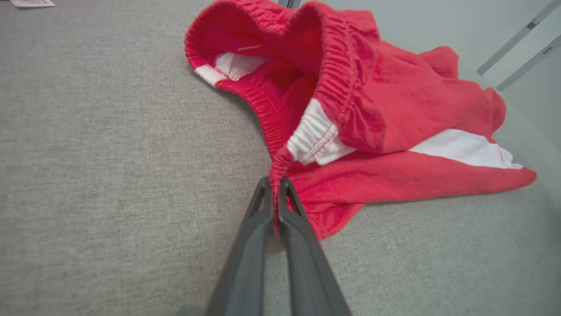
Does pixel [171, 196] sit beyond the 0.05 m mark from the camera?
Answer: yes
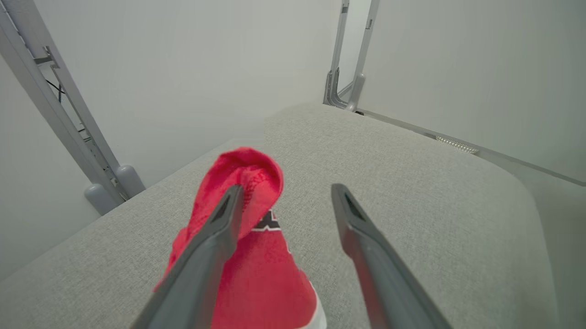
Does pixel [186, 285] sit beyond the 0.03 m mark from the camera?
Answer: yes
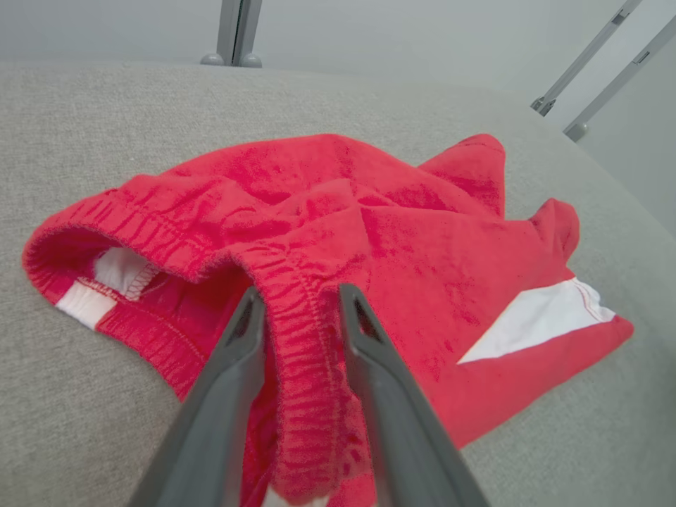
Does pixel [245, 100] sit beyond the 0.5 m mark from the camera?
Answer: no
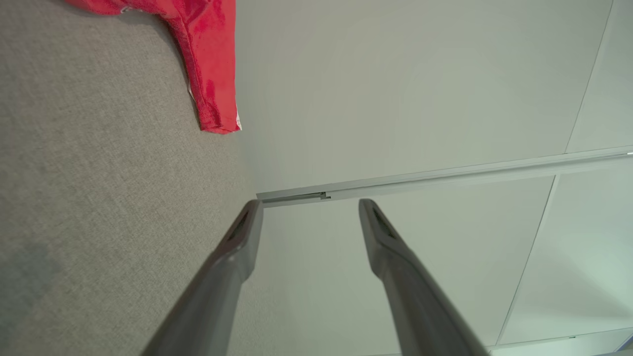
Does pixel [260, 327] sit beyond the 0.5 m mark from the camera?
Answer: no
